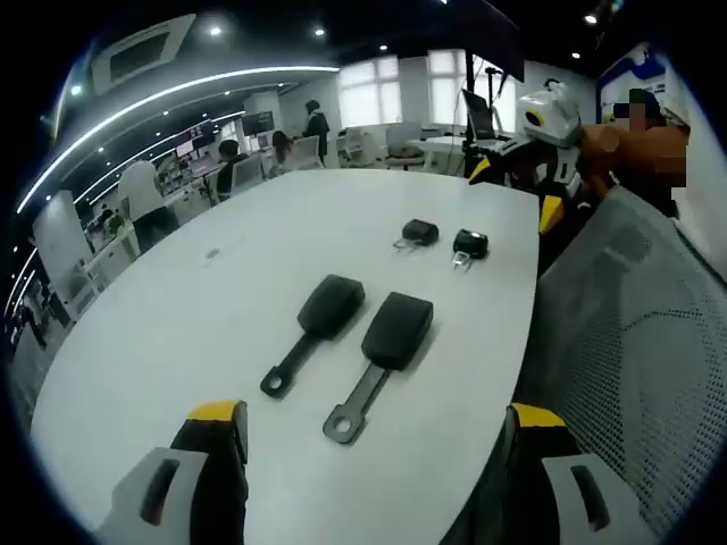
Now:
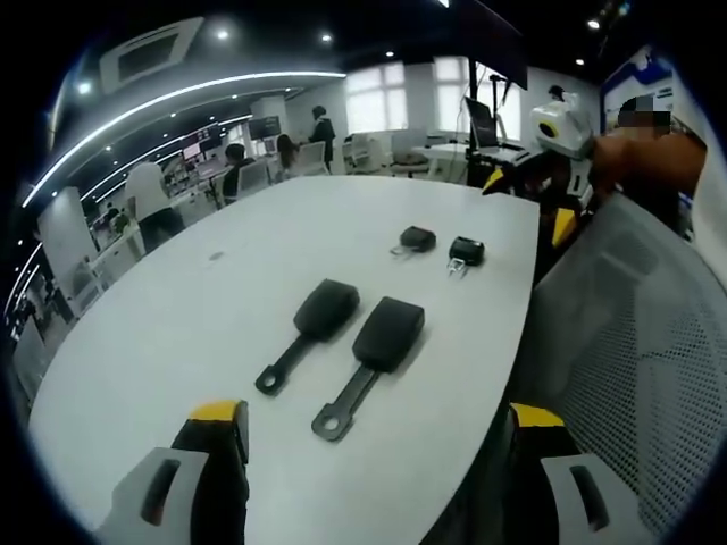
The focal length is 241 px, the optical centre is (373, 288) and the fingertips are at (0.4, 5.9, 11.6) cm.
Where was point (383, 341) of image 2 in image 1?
[393, 338]
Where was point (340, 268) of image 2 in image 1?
[341, 262]
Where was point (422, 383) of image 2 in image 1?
[433, 381]
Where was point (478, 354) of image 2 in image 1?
[487, 350]
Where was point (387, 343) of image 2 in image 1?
[397, 340]
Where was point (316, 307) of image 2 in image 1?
[320, 304]
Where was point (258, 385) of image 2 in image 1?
[263, 387]
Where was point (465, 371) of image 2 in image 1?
[475, 367]
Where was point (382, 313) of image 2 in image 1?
[390, 310]
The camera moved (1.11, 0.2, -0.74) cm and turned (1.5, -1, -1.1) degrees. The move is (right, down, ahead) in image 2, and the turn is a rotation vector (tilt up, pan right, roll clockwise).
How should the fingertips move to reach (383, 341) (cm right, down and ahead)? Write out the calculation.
Same point in image 1: (393, 338)
Lens distortion: small
With the camera's turn undone = (393, 338) rotated by (-1.5, 1, 1.1) degrees = (396, 345)
Disparity in x = 396 − 383 = 13 px
Pixels from centre = 396 − 373 = 23 px
Depth = (focal length × move right − pixels from centre × move ahead) ÷ disparity = (241 × 1.11 − 23 × (-0.74)) ÷ 13 = (267.51 − (-17.02)) ÷ 13 = 284.53 ÷ 13 = 21.9 cm
Right of the camera ≈ 1.0 cm
Down from the camera ≈ 5.0 cm
From the fingertips = (right, down, depth) − fingertips = (1.0, 5.0, 21.9) − (0.4, 5.9, 11.6) = (0.6, -0.9, 10.3) cm
Between the fingers? no
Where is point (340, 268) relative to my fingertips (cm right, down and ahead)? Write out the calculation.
Same point in image 1: (341, 262)
Lens distortion: small
With the camera's turn undone = (341, 262) rotated by (-1.5, 1, 1.1) degrees = (346, 268)
Disparity in x = 346 − 340 = 6 px, too small to triangulate
Depth by eye ≈ 35.8 cm
Right of the camera = (x − centre x) × depth ÷ focal length = (340 − 373) × 35.8 ÷ 241 = -4.9 cm
Down from the camera = (y − centre y) × depth ÷ focal length = (268 − 288) × 35.8 ÷ 241 = -3.0 cm
From the fingertips = (right, down, depth) − fingertips = (-4.9, -3.0, 35.8) − (0.4, 5.9, 11.6) = (-5.3, -8.9, 24.2) cm
Between the fingers? no
